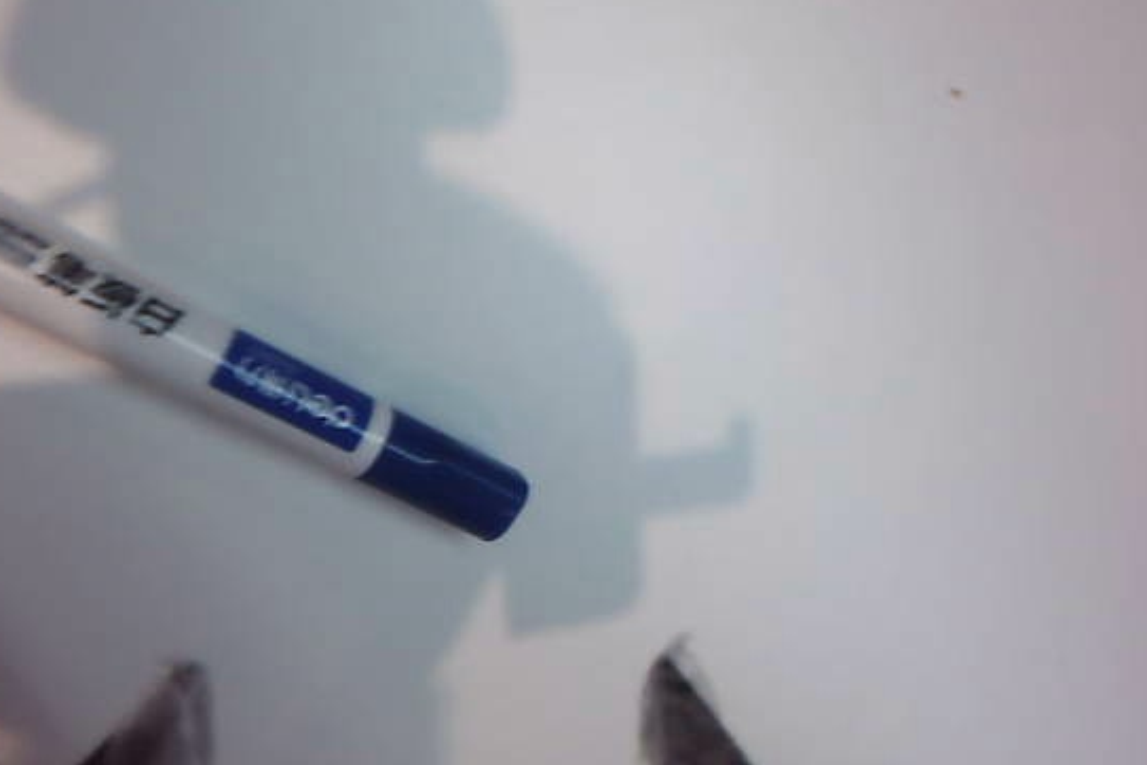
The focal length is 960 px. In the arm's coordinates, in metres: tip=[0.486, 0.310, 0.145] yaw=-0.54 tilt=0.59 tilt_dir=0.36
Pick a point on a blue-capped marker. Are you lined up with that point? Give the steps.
Blue-capped marker: at (197, 341)
Going straight down, the gripper lands at: (304, 459)
Gap right in the image ≈ -0.018 m
Gap up in the image ≈ 0.022 m
Image right, in the arm's axes = (cos(yaw), sin(yaw)) = (cos(-0.54), sin(-0.54)) = (0.858, -0.514)
Image up, in the arm's axes = (-sin(yaw), cos(yaw)) = (0.514, 0.858)
Move = gap right × image right + gap up × image up = -0.018 × (0.858, -0.514) + 0.022 × (0.514, 0.858) = (-0.004, 0.028) m
Target = tip + move = (0.486, 0.310) + (-0.004, 0.028) = (0.482, 0.338) m
Length of the move = √((-0.004)² + 0.028²) = 0.028 m
Lined up (within 0.02 m)? 0.028 ≥ 0.02, so no
